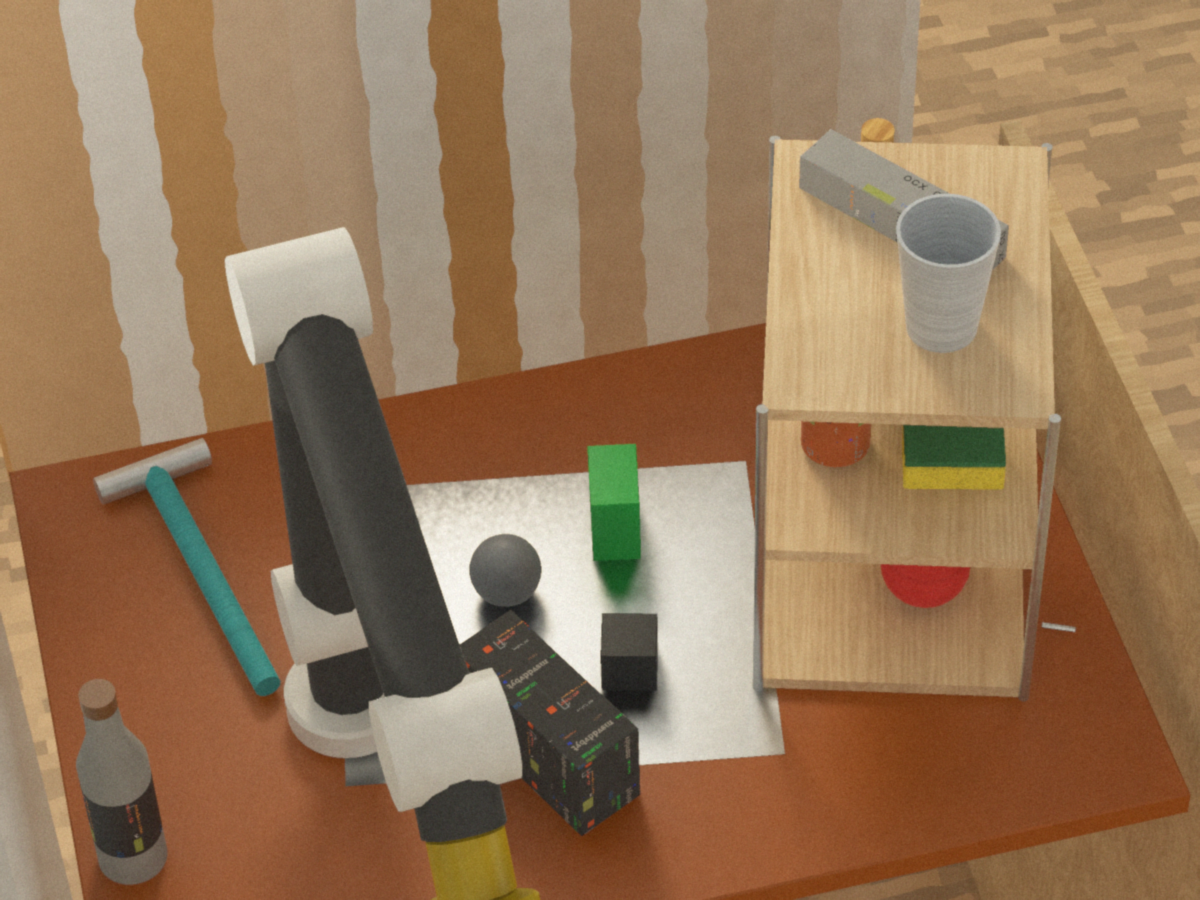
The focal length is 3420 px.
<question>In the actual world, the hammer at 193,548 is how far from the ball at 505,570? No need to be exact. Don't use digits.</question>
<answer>one foot</answer>
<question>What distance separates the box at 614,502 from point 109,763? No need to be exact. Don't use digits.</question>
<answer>two feet</answer>
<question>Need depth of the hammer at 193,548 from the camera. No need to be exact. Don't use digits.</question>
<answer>ten feet</answer>
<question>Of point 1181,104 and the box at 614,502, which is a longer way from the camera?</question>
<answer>point 1181,104</answer>
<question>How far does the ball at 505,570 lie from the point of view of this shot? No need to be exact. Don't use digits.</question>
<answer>ten feet</answer>
